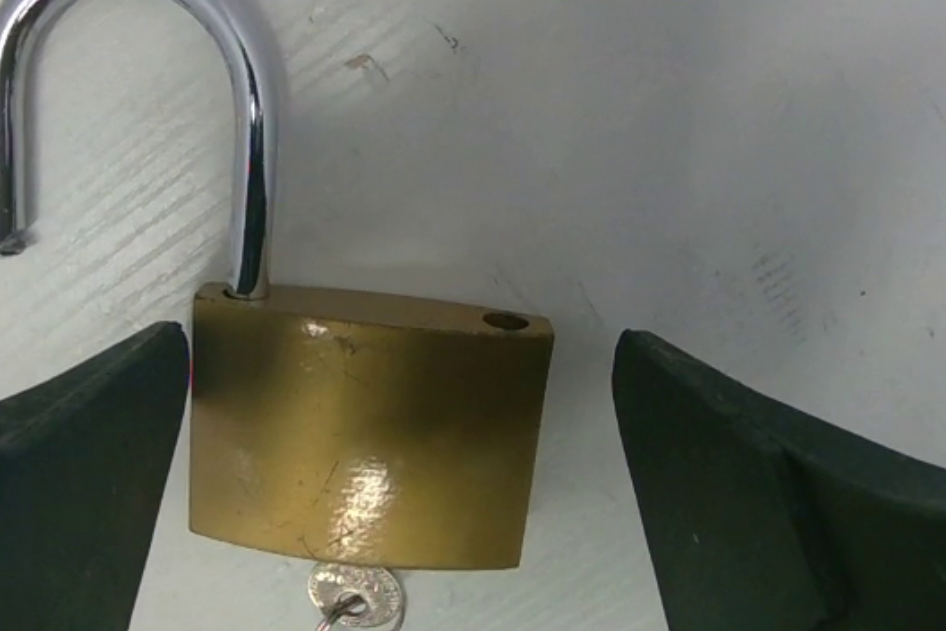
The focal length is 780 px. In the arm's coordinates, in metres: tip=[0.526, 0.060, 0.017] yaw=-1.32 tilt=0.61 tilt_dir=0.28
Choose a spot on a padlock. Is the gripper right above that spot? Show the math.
Padlock: pixel (369, 393)
Going straight down, the gripper lands at: (398, 339)
Error right in the picture ~ -0.004 m
Error up in the picture ~ -0.005 m
Picture right, in the arm's axes = (cos(yaw), sin(yaw)) = (cos(-1.32), sin(-1.32)) = (0.248, -0.969)
Picture up, in the arm's axes = (-sin(yaw), cos(yaw)) = (0.969, 0.248)
Move = error right * picture right + error up * picture up = -0.004 * (0.248, -0.969) + (-0.005) * (0.969, 0.248) = (-0.006, 0.003) m
Target = tip + move = (0.526, 0.060) + (-0.006, 0.003) = (0.520, 0.063) m
Length of the move = sqrt((-0.006)**2 + 0.003**2) = 0.007 m
Lined up (within 0.02 m)? 0.007 < 0.02, so yes
